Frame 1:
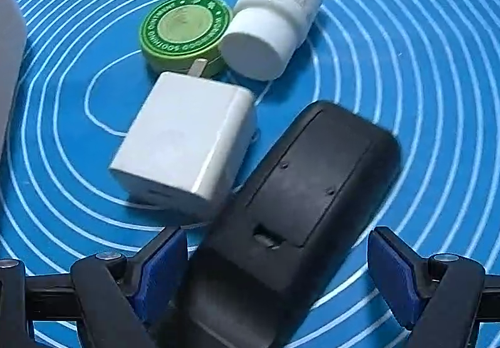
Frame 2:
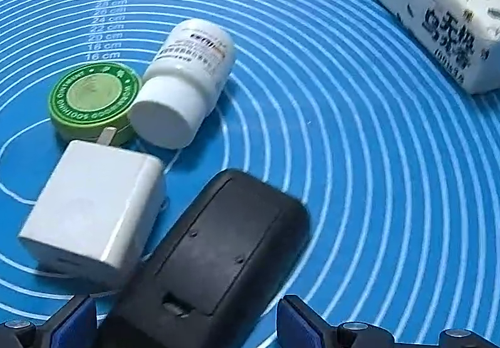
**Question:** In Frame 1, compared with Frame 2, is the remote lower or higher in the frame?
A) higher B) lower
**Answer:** A) higher

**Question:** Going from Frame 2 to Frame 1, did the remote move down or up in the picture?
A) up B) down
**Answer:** A) up

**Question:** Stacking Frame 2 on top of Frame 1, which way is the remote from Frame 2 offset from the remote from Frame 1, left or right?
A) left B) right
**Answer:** A) left

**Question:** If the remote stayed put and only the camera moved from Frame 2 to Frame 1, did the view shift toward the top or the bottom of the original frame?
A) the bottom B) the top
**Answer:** A) the bottom

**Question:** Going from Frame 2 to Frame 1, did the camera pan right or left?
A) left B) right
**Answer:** A) left

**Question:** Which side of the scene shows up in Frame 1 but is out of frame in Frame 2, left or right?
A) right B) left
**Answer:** B) left

